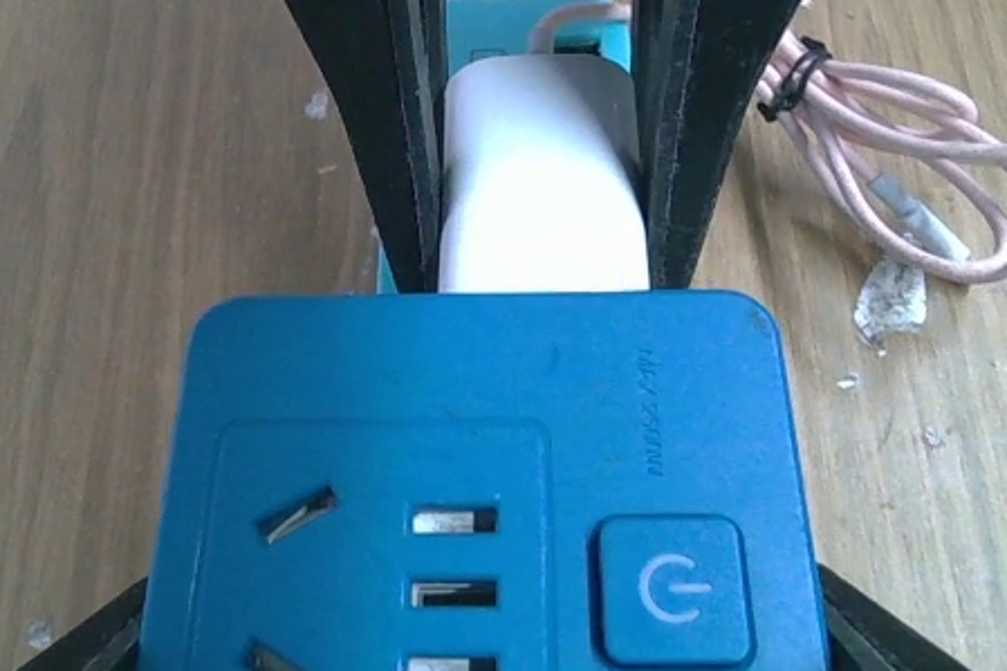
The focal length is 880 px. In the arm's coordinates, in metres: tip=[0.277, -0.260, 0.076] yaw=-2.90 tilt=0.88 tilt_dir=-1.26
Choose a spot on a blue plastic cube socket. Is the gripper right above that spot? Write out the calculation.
Blue plastic cube socket: pixel (483, 553)
Spot straight below the gripper: (485, 630)
Offset right in the picture ≈ 0.002 m
Offset up in the picture ≈ 0.005 m
Picture right, in the arm's axes = (cos(yaw), sin(yaw)) = (cos(-2.90), sin(-2.90)) = (-0.971, -0.239)
Picture up, in the arm's axes = (-sin(yaw), cos(yaw)) = (0.239, -0.971)
Move = offset right × picture right + offset up × picture up = 0.002 × (-0.971, -0.239) + 0.005 × (0.239, -0.971) = (-0.001, -0.005) m
Goal = tip + move = (0.277, -0.260) + (-0.001, -0.005) = (0.276, -0.265) m
Length of the move = √((-0.001)² + (-0.005)²) = 0.005 m
Lined up (within 0.02 m)? 0.005 < 0.02, so yes
